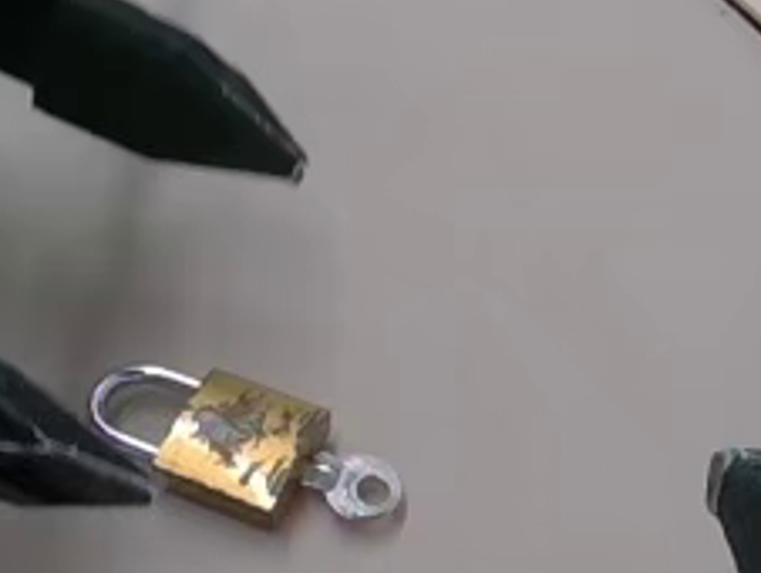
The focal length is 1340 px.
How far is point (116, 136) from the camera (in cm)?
24.8
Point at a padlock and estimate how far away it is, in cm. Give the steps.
Location: (244, 446)
Opposite edges: (96, 394), (400, 505)
Apparent size = √((400 − 96)² + (505 − 394)²) = 324 px
Physical size ≈ 5.8 cm
Depth = focal length × physical size / apparent size = 1340 × 5.8 / 324 = 24.0 cm
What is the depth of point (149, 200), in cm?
26.8
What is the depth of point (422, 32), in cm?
30.3
